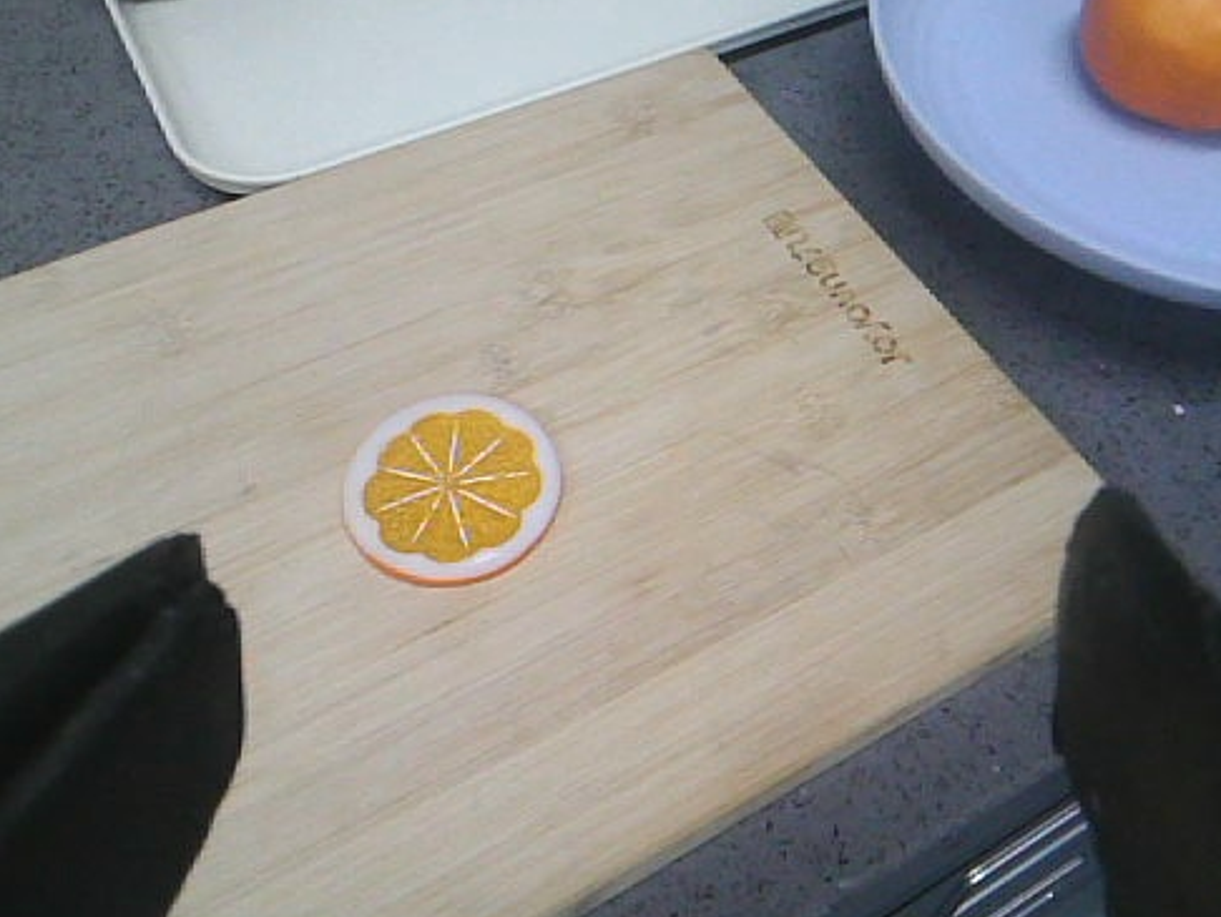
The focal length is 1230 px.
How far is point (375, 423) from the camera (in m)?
0.34
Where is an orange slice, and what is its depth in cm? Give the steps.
Pixel: (453, 486)
Edge pixels: (345, 489), (561, 489)
Apparent span = 561 - 345 = 216 px
Physical span ≈ 5.6 cm
Distance = focal length · physical span / apparent span = 1230 · 5.6 / 216 = 31.9 cm
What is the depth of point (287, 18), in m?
0.47
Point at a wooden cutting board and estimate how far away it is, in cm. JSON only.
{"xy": [820, 508], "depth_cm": 32.9}
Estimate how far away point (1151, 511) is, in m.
0.35
